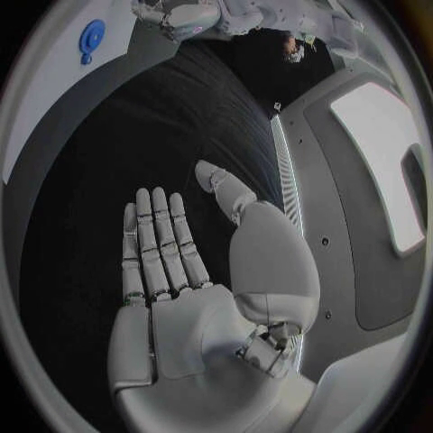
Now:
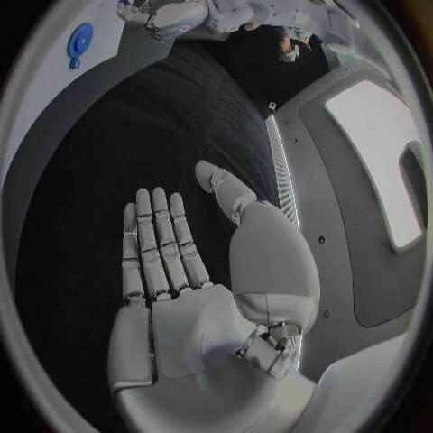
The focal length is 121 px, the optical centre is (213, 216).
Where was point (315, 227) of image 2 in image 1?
[318, 229]
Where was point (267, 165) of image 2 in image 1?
[271, 165]
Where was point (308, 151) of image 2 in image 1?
[313, 151]
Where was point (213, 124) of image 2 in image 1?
[218, 123]
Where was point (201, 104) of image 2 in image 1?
[206, 103]
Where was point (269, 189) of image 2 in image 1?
[273, 189]
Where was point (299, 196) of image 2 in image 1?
[302, 196]
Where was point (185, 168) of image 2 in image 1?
[190, 166]
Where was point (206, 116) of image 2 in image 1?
[211, 116]
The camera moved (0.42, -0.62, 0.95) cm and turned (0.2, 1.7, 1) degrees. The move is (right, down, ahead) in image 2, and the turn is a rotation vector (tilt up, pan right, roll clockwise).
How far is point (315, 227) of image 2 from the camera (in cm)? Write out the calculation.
In image 1: (318, 229)
Lens distortion: too large to triangulate
Depth ≈ 125.4 cm
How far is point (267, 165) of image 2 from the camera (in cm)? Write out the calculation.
In image 1: (271, 165)
Lens distortion: too large to triangulate
Depth ≈ 169.6 cm
